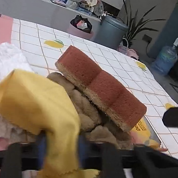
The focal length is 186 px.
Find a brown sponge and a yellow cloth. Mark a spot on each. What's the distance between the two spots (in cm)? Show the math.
Brown sponge: pixel (100, 88), depth ≈ 19.1 cm
Yellow cloth: pixel (37, 103), depth ≈ 14.2 cm
Difference across the image ≈ 5.9 cm
Depth difference = 19.1 − 14.2 = 4.9 cm
Distance = √(difference across the image² + depth difference²) = √(5.9² + 4.9²) = 7.7 cm
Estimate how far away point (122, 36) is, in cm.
162.7
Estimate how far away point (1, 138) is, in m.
0.177
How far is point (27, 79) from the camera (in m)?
0.157
